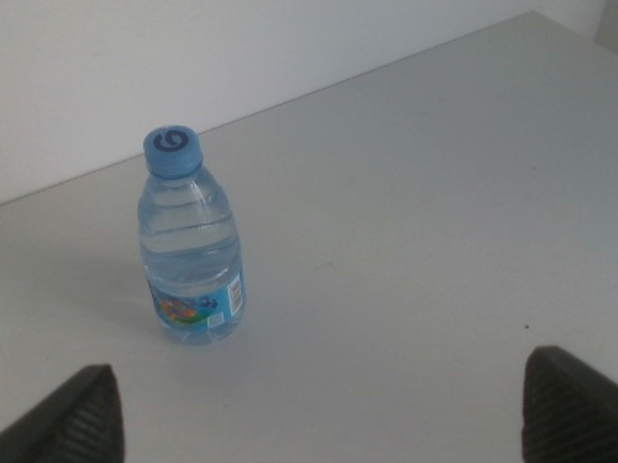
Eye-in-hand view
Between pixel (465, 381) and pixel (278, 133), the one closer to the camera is pixel (465, 381).
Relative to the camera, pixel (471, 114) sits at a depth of 679 mm.
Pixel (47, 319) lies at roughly 495 mm from the camera.
